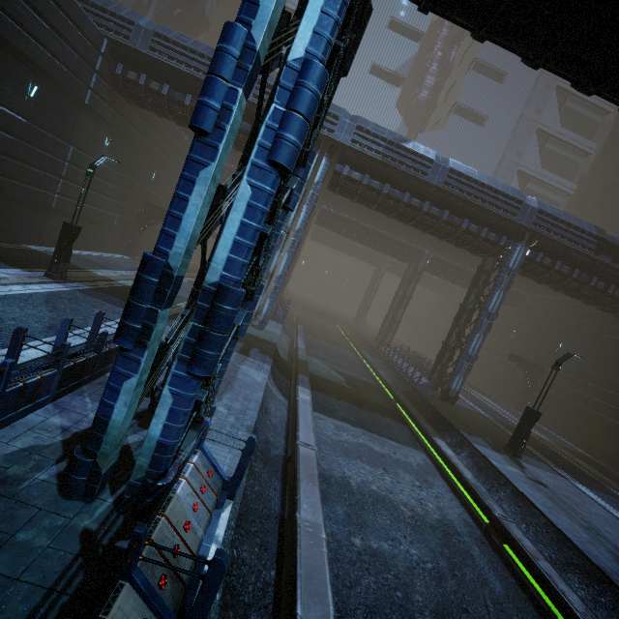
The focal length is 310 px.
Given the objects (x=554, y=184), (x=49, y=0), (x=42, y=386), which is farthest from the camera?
(x=554, y=184)

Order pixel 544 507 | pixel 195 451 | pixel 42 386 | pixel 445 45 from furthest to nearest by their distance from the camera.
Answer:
pixel 445 45, pixel 544 507, pixel 42 386, pixel 195 451

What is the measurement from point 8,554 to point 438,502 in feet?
36.2

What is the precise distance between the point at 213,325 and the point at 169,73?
20598 millimetres

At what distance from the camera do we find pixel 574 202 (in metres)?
47.4

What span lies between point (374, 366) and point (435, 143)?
34741mm

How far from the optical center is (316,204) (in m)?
33.1

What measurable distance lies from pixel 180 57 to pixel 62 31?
16.9 ft

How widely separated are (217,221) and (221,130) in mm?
1864

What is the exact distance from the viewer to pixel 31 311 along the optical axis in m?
9.52

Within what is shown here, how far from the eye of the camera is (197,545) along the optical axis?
415cm

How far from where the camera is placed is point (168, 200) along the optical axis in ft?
101

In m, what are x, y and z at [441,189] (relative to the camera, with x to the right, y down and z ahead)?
(7.81, -7.12, 18.31)

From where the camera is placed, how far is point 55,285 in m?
12.6

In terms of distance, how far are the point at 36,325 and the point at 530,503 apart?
55.1ft

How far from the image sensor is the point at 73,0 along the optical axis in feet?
46.4

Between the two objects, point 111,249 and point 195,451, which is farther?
point 111,249

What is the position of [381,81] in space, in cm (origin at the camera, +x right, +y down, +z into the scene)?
(968, -3059, 4156)

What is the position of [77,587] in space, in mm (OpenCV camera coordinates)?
(-2612, 3136, 3490)

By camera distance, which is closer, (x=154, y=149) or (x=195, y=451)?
(x=195, y=451)

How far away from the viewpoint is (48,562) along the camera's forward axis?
142 inches

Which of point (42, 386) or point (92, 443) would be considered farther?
point (42, 386)

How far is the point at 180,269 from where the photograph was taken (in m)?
4.16
